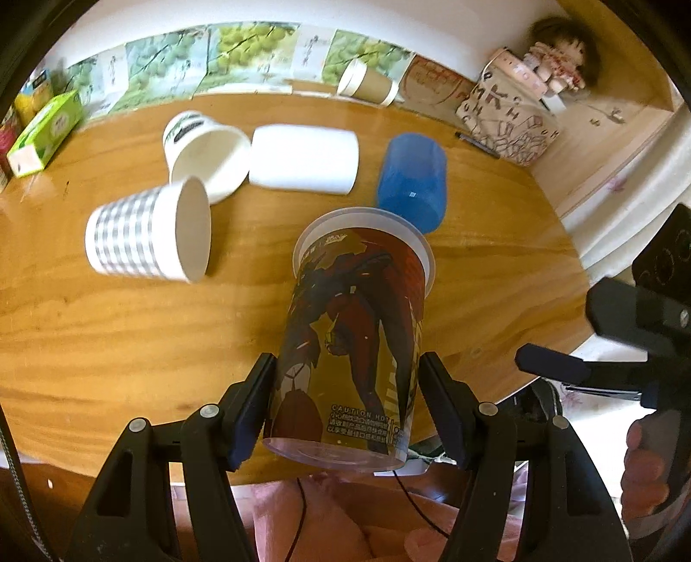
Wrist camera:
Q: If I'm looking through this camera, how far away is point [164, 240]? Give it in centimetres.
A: Approx. 11.7 cm.
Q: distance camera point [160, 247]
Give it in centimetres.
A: Approx. 11.9 cm.
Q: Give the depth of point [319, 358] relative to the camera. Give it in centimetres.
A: Approx. 8.6 cm.
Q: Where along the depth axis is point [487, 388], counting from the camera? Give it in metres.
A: Approx. 0.208 m.
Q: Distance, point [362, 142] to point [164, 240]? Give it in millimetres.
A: Approx. 265 mm.
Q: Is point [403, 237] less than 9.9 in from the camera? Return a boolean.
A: True
